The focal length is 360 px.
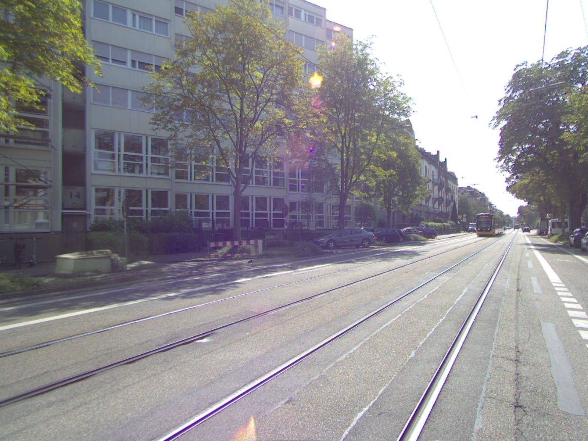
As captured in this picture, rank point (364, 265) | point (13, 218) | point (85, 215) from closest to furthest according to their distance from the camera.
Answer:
point (364, 265), point (13, 218), point (85, 215)

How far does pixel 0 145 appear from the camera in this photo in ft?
53.1

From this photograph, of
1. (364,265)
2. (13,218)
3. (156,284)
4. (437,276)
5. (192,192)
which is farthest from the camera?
(192,192)

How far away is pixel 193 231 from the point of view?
2167 cm

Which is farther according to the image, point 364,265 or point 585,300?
point 364,265

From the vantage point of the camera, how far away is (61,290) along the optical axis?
8404 mm

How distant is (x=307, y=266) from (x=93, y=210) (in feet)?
77.6

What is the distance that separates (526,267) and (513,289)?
5083 mm

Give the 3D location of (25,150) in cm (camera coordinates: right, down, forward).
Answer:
(-1238, -312, 1670)

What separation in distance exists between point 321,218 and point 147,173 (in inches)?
815

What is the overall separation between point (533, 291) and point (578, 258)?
11.0 meters

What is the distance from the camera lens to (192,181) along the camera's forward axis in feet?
96.8

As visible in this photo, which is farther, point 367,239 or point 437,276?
point 367,239

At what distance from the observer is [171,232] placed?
20.2m

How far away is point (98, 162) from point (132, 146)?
6875 millimetres

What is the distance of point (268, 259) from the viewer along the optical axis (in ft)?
51.2

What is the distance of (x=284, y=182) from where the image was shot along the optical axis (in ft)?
112

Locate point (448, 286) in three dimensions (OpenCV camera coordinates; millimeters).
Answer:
(3598, 1466, 8422)

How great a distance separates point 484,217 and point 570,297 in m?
53.4

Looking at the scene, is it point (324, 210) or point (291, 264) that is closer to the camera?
point (291, 264)

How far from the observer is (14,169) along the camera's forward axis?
54.3 feet

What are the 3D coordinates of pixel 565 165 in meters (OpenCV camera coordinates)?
(23.58, -4.63, 31.54)

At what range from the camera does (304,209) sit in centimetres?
3739
